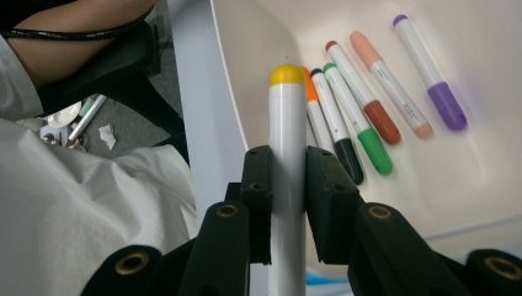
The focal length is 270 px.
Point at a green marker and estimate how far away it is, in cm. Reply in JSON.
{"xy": [367, 135], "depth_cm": 25.8}
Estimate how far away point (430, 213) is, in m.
0.24
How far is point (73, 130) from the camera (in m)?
1.40
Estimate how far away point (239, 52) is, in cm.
21.2
